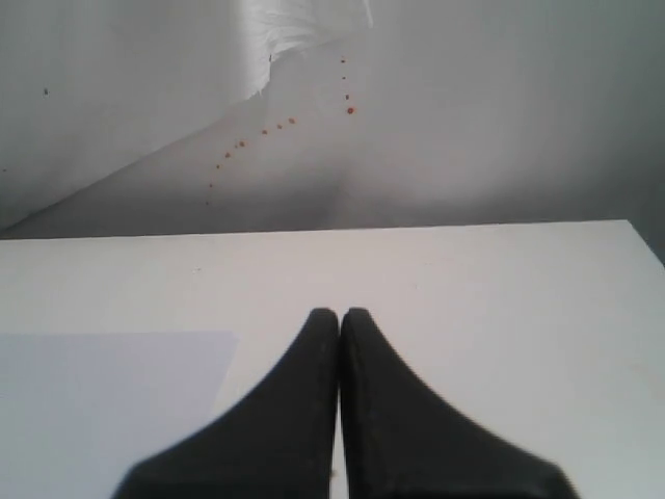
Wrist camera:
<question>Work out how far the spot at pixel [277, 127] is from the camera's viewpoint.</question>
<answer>678 millimeters</answer>
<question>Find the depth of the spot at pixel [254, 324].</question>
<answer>533 millimeters</answer>
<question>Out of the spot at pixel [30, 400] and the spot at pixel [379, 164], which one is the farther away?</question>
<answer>The spot at pixel [379, 164]</answer>
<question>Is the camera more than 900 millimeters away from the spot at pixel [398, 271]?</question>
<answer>Nope</answer>
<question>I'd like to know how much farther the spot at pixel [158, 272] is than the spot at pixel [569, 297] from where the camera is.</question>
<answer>109 millimeters</answer>
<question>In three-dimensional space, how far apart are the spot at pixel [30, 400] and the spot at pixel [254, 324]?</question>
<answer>212 millimeters</answer>
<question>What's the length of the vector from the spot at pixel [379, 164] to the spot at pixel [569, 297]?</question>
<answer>290 millimeters</answer>
